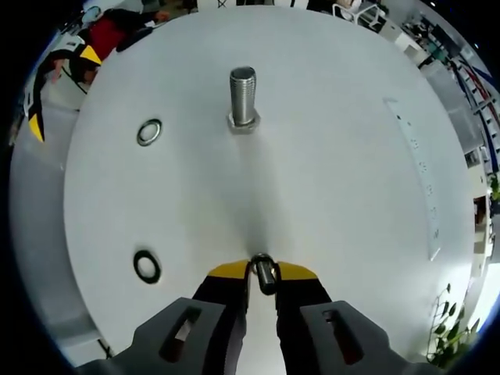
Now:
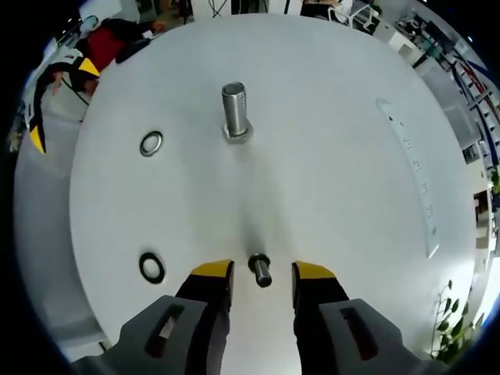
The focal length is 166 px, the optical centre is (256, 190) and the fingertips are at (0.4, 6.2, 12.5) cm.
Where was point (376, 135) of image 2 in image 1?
[384, 133]
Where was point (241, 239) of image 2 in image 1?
[243, 238]
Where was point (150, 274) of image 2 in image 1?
[145, 274]
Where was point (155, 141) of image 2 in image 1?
[153, 129]
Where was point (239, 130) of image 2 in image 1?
[245, 120]
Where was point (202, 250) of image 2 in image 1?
[199, 250]
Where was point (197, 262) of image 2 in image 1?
[201, 262]
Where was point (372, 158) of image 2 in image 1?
[380, 157]
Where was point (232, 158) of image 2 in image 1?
[236, 150]
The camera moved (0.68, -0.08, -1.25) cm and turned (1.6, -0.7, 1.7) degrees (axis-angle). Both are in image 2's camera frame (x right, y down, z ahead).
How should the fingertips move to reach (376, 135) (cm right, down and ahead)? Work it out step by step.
In image 1: (384, 133)
Lens distortion: too large to triangulate
Estimated depth: about 18.4 cm
Right of the camera: about 17.3 cm
Down from the camera: about -8.0 cm
Offset = (right, down, depth) - fingertips = (17.3, -8.0, 18.4) - (0.4, 6.2, 12.5) = (16.9, -14.2, 5.9) cm
If I closed now, would that point be between the fingertips? no
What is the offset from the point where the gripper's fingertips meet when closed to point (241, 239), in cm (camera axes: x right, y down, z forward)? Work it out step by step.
In image 1: (243, 238)
Lens distortion: small
Corrected for the turn = (243, 238) rotated by (-1.6, 0.7, -1.7) degrees = (246, 243)
Parallax in x = 246 - 241 = 5 px, too small to triangulate
Estimated depth: about 14.8 cm
Right of the camera = (x - centre x) * depth / focal length = (241 - 256) * 14.8 / 166 = -1.3 cm
Down from the camera = (y - centre y) * depth / focal length = (239 - 190) * 14.8 / 166 = 4.4 cm
Offset = (right, down, depth) - fingertips = (-1.3, 4.4, 14.8) - (0.4, 6.2, 12.5) = (-1.7, -1.8, 2.3) cm
If I closed now, would that point be between the fingertips? no
